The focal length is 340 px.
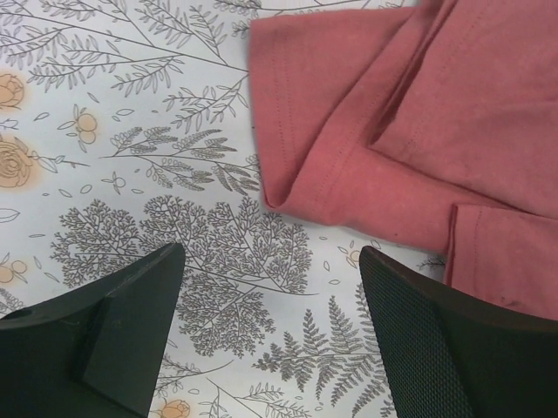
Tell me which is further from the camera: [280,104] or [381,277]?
[280,104]

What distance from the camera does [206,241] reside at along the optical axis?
0.676 ft

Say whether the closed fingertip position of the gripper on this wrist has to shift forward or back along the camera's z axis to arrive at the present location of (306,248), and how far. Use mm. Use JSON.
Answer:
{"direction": "forward", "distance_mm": 61}

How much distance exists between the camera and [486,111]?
0.182 m

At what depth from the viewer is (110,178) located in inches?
7.68

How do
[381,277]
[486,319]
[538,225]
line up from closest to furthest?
[486,319] → [381,277] → [538,225]

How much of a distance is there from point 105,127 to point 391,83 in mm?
157

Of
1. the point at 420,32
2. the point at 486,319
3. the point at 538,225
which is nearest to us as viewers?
the point at 486,319

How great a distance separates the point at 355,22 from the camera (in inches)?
7.15

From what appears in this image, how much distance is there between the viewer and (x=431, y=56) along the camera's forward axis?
169 millimetres

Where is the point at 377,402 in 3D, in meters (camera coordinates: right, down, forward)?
(0.074, 0.134, 0.238)

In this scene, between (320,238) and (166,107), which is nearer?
(166,107)

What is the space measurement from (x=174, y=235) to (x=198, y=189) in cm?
3.2

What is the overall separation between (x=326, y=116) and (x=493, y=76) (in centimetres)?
9.1

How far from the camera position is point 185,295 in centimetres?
21.3

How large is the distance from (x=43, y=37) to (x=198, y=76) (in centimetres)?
8.3

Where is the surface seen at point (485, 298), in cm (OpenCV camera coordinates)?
(12.8, 5.2, 20.3)

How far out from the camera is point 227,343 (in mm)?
221

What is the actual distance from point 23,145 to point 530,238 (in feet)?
0.975

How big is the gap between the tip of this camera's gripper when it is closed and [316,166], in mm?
63

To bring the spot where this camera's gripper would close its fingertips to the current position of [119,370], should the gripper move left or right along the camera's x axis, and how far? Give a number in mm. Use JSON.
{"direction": "left", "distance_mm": 40}

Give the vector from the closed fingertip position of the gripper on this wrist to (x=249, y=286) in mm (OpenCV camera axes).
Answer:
(-13, 29, 64)

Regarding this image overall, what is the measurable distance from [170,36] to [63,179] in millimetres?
101

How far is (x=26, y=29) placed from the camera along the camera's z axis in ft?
0.580

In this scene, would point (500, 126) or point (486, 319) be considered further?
point (500, 126)

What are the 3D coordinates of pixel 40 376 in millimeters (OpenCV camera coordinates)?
(-42, 30, 61)

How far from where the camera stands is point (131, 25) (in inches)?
7.05
